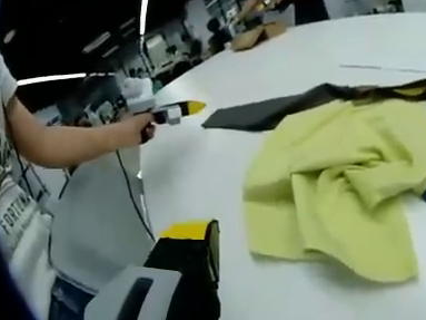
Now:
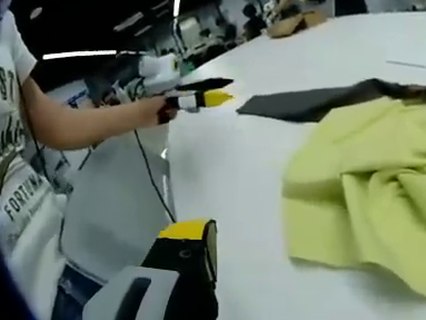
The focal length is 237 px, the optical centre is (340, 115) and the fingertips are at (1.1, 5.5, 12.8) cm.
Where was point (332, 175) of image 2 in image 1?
[283, 176]
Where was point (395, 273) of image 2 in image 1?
[342, 262]
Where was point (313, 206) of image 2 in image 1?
[270, 207]
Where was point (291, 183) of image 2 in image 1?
[249, 187]
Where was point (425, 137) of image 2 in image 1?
[372, 134]
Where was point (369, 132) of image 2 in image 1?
[320, 133]
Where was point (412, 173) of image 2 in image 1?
[357, 168]
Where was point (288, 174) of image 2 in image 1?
[247, 179]
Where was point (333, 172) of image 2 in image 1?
[284, 173]
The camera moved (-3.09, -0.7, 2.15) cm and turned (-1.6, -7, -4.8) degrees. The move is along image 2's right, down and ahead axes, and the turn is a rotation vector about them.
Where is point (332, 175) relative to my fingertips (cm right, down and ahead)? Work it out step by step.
In image 1: (283, 176)
Lens distortion: too large to triangulate
Depth by eye ≈ 25.9 cm
Right of the camera ≈ -1.0 cm
Down from the camera ≈ 6.7 cm
Offset = (right, down, depth) − fingertips = (-1.0, 6.7, 25.9) − (1.1, 5.5, 12.8) = (-2.1, 1.2, 13.1) cm
If I closed now, would that point be between the fingertips? no
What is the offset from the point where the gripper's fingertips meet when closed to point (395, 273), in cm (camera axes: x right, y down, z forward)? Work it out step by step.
In image 1: (342, 262)
Lens distortion: too large to triangulate
Depth by eye ≈ 16.1 cm
Right of the camera ≈ 4.5 cm
Down from the camera ≈ 13.1 cm
Offset = (right, down, depth) − fingertips = (4.5, 13.1, 16.1) − (1.1, 5.5, 12.8) = (3.4, 7.6, 3.3) cm
If I closed now, would that point be between the fingertips? no
